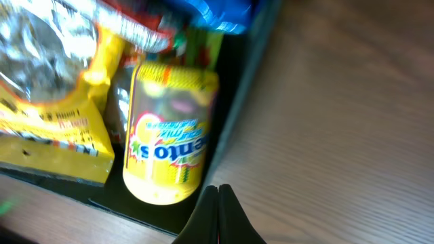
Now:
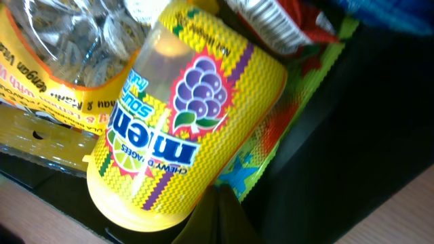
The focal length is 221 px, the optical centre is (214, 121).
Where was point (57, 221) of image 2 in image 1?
[65, 221]
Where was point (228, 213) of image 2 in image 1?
on the gripper
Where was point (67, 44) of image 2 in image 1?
[30, 81]
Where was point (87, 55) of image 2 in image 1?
[44, 85]
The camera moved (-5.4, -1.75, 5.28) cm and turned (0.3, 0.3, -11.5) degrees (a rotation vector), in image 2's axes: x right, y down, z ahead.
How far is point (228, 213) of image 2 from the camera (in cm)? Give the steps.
Same point in image 1: it moves with the camera, so can't triangulate
Estimated depth ≈ 6.7 cm
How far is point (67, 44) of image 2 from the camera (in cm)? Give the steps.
Same point in image 1: (30, 81)
Lens distortion: small
With the camera's turn undone = (30, 81) rotated by (-0.3, -0.3, 11.5) degrees = (40, 46)
Disparity in x = 40 - 67 = -27 px
Pixels from centre = 40 - 214 = -174 px
Depth = (focal length * move right - pixels from centre * move ahead) / disparity = (221 * (-5.4) - (-174) * 5.28) / (-27) = (-1193.4 - (-918.72)) / (-27) = -274.68 / (-27) = 10.2 cm
